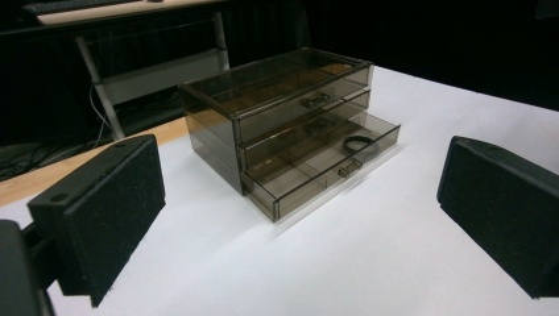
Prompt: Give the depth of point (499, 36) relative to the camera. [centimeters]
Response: 73.8 cm

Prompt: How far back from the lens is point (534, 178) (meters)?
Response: 0.064 m

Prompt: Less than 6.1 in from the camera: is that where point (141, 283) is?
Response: nope

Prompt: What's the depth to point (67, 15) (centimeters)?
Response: 107.3 cm

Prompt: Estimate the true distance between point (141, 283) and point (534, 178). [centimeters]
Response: 28.3 cm

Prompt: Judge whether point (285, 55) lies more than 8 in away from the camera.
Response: yep

